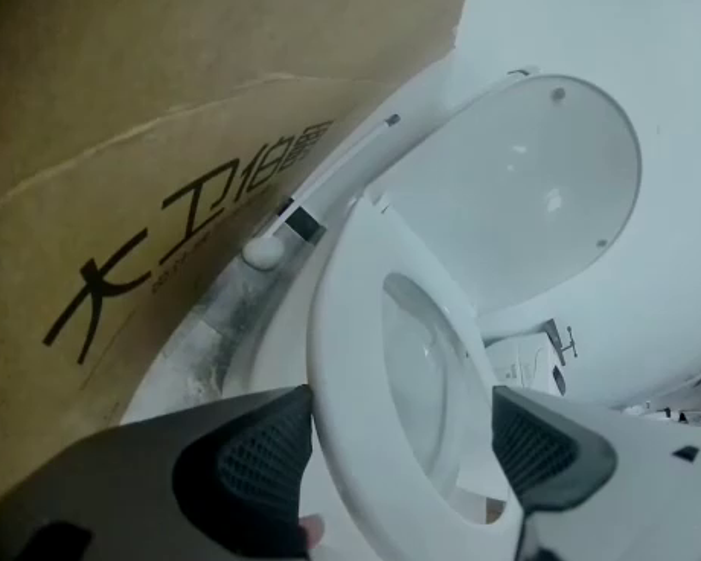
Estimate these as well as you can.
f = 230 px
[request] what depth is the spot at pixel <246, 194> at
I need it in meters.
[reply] About 0.240 meters from the camera.
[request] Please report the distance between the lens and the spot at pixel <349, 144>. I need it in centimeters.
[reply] I'd estimate 51.7 centimeters.
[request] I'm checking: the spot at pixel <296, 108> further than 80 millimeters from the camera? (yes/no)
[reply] yes
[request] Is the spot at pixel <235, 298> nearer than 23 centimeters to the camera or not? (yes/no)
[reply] no
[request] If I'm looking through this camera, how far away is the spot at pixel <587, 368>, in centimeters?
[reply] 81.7 centimeters or so.
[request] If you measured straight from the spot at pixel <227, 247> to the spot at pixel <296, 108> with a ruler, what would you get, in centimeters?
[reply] 29.3 centimeters
